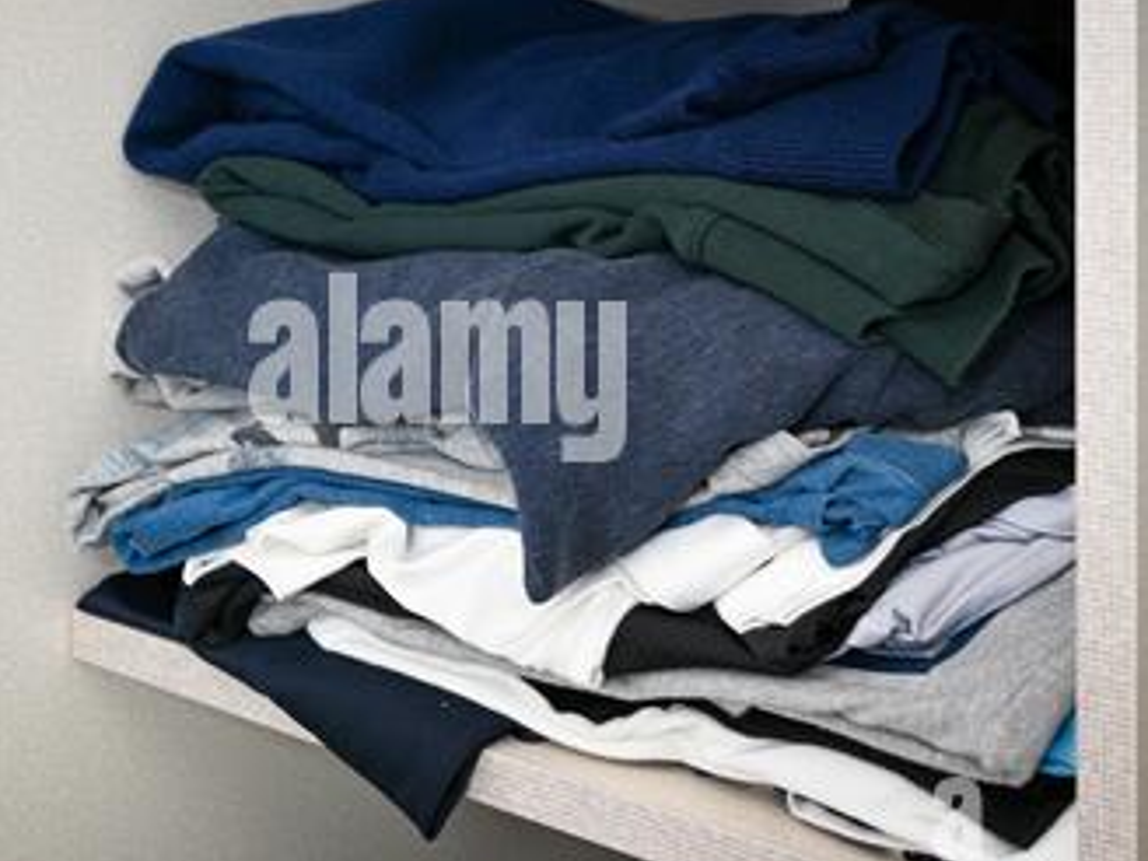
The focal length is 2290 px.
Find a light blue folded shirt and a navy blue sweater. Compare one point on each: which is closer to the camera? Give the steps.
Light blue folded shirt: at (803, 498), depth ≈ 86.0 cm
Navy blue sweater: at (575, 96), depth ≈ 102.9 cm
Compare the depths: 86.0 < 102.9
Closer to the camera: light blue folded shirt
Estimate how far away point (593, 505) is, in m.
0.862
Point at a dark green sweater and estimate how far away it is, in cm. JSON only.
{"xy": [754, 236], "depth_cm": 89.2}
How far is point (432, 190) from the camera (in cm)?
101.7
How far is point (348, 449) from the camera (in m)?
1.006
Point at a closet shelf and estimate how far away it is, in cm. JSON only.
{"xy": [586, 796], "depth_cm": 89.3}
